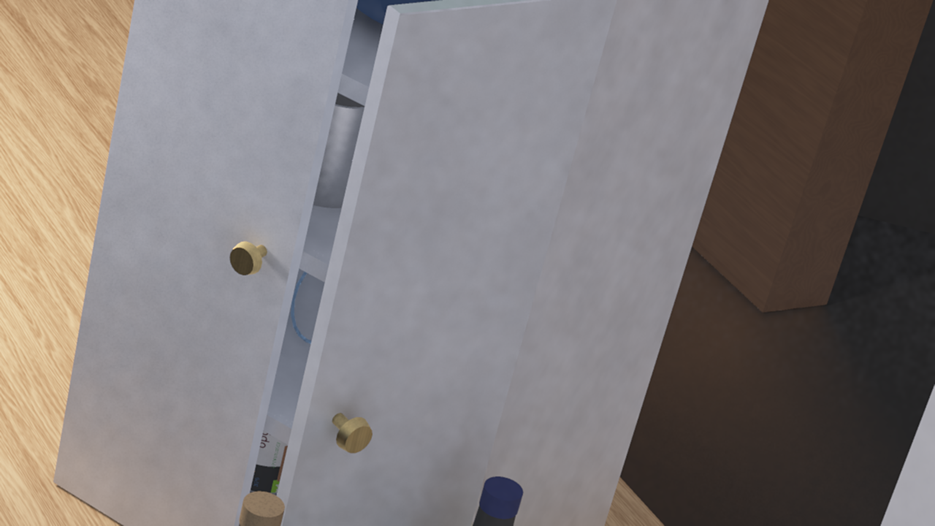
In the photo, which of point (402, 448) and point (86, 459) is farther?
point (86, 459)

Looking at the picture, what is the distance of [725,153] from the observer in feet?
13.85

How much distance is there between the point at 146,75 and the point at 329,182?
176 mm

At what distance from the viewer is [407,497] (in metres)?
1.84

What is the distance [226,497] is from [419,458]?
0.28 meters

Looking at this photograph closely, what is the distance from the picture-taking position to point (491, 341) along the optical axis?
5.925 ft

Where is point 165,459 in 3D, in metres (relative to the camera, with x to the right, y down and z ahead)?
(-0.263, 0.171, 2.066)

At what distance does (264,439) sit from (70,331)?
12.78 inches

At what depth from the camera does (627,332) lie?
6.713 ft

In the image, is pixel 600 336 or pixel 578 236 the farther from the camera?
pixel 600 336

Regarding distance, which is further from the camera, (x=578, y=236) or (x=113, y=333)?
(x=113, y=333)

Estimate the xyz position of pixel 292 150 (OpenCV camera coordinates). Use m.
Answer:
(-0.138, -0.089, 1.879)

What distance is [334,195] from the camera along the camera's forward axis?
6.538 feet

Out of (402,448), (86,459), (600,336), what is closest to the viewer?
(402,448)

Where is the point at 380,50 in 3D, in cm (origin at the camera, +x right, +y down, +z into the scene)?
(-5.8, -14.2, 158.8)

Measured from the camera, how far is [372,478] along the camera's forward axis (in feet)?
5.93

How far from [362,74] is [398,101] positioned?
0.25 m

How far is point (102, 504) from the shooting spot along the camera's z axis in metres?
2.13

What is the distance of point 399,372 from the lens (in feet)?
5.77

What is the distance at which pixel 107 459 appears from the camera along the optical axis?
210.4cm

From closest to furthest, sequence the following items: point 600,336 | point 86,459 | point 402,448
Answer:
point 402,448 < point 600,336 < point 86,459

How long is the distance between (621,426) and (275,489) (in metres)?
0.32

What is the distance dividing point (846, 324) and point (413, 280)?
2598mm
